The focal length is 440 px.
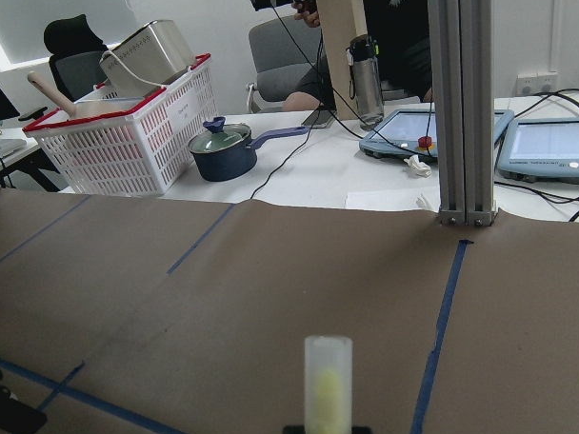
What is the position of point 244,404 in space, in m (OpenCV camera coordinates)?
(-0.046, 0.190, 0.446)

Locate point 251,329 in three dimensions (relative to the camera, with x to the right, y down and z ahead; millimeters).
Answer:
(-45, 136, 531)

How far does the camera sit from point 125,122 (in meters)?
1.010

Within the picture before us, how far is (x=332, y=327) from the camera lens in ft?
1.648

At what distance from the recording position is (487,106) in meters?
0.489

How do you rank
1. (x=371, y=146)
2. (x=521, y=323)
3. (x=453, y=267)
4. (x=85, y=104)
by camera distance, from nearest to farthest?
(x=521, y=323)
(x=453, y=267)
(x=371, y=146)
(x=85, y=104)

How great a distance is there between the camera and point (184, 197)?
1.096 metres

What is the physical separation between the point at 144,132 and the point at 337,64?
1.762 ft

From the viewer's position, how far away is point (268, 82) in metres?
2.468

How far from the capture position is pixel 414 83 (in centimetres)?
144.5

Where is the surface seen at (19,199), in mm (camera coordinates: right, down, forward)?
(-682, -45, 1110)

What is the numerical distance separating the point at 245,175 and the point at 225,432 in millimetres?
767

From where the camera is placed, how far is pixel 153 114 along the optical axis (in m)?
1.078

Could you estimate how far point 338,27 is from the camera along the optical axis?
1133 mm

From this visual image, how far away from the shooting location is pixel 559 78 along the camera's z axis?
6.893 ft

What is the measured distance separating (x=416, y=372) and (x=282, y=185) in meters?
0.664

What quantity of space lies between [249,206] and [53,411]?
0.424m

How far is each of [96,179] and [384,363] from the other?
94.7 centimetres

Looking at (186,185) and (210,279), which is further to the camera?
(186,185)

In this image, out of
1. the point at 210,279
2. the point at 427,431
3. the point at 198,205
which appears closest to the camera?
the point at 427,431

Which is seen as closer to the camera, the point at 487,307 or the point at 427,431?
the point at 427,431

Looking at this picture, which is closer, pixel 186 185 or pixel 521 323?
pixel 521 323

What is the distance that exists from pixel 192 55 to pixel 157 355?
1.065m
